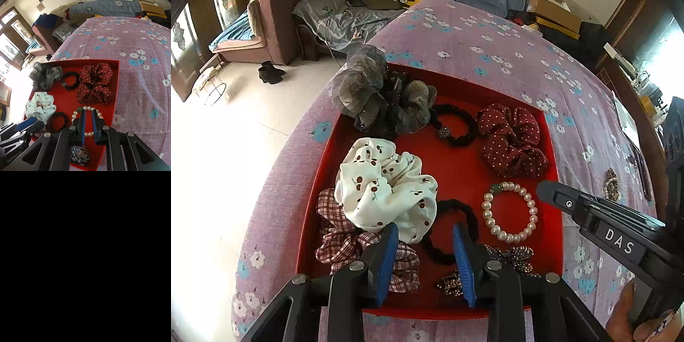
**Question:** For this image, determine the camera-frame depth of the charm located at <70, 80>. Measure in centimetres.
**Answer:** 21.4 cm, roughly.

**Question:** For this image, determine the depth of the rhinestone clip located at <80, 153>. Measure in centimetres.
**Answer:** 10.6 cm, roughly.

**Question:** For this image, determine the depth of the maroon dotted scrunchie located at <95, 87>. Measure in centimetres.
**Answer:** 15.6 cm, roughly.

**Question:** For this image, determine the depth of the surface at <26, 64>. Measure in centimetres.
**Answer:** 172.8 cm, roughly.

